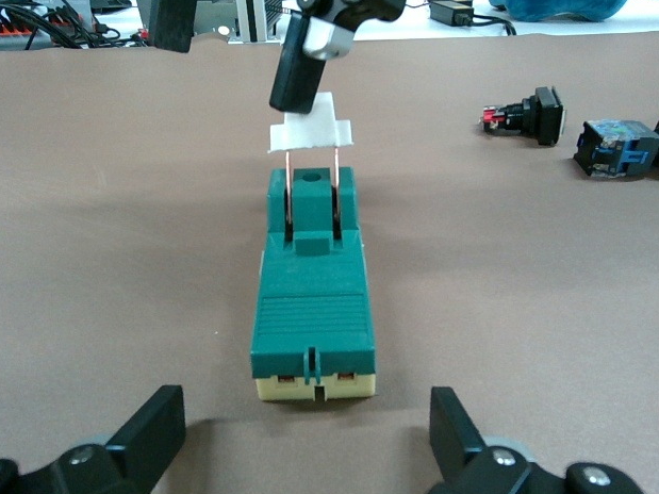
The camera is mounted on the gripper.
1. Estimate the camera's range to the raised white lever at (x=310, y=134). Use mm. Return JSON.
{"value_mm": 210}
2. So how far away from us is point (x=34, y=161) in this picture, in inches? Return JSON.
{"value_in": 12.9}
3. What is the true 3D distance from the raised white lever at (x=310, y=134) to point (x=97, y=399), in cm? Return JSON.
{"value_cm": 15.0}
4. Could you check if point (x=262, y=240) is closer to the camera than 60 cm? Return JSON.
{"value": true}
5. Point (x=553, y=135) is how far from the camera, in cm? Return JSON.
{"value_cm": 33.4}
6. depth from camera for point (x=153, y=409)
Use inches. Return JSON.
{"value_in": 5.1}
